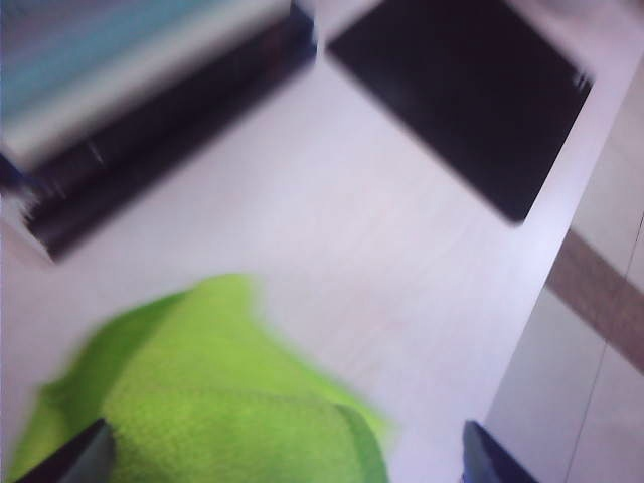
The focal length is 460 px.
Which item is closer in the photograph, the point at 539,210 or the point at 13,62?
the point at 13,62

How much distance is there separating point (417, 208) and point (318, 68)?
0.162 metres

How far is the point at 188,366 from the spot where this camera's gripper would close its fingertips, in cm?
21.8

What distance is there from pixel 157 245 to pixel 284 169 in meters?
0.120

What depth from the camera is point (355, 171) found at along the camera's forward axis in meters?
0.409

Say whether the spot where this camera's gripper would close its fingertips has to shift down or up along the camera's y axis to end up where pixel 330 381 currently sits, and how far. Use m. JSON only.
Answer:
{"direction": "down", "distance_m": 0.064}

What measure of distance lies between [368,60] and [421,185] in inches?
5.44

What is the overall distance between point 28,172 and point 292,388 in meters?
0.209

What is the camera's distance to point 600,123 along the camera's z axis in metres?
0.587

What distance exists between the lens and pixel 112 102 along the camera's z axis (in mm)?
287

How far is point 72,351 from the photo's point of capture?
27.9 cm

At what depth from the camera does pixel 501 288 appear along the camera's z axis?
42.8cm

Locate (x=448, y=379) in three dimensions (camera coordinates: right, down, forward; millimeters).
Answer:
(96, 111, 372)

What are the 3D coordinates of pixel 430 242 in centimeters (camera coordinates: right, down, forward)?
(9.0, -0.1, 41.4)

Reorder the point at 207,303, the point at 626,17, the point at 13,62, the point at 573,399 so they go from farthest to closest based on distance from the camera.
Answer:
1. the point at 573,399
2. the point at 626,17
3. the point at 207,303
4. the point at 13,62

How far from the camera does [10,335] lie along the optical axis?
0.269 metres

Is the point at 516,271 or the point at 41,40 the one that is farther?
the point at 516,271

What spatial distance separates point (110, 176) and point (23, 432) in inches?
6.17

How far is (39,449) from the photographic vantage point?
25.5cm

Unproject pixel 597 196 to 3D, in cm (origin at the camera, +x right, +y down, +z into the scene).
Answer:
(113.1, -19.6, 195.0)

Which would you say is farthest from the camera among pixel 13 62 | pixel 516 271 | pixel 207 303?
pixel 516 271

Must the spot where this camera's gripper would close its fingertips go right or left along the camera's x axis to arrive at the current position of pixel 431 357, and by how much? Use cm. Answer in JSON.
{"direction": "right", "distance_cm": 9.1}

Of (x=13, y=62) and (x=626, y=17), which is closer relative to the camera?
(x=13, y=62)

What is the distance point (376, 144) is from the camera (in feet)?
1.409

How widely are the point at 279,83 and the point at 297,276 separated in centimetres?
17.1

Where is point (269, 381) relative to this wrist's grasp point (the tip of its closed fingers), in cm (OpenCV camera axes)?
(-3.3, 5.7, 21.6)

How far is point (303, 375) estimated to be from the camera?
32.6 centimetres
